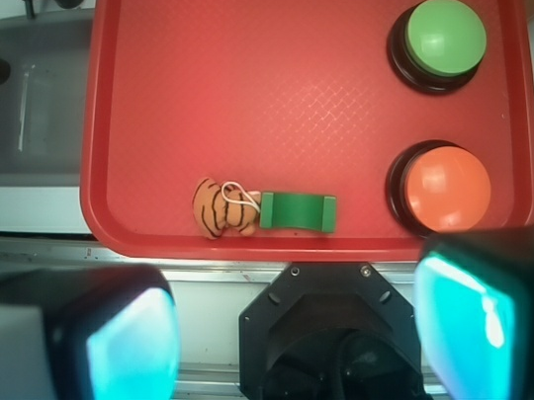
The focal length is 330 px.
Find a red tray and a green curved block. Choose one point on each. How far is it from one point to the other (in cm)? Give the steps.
Red tray: at (248, 54), depth ≈ 30.4 cm
Green curved block: at (297, 212), depth ≈ 26.9 cm
Difference in the image plane ≈ 15.0 cm
Depth difference = 30.4 − 26.9 = 3.5 cm
Total distance = √(difference in the image plane² + depth difference²) = √(15.0² + 3.5²) = 15.4 cm
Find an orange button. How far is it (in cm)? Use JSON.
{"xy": [447, 188], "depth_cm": 26.0}
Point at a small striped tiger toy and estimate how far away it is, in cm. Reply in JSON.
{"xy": [220, 206], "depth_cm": 27.3}
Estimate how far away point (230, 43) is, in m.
0.305
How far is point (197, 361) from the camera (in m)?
0.283
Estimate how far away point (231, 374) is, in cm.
28.1
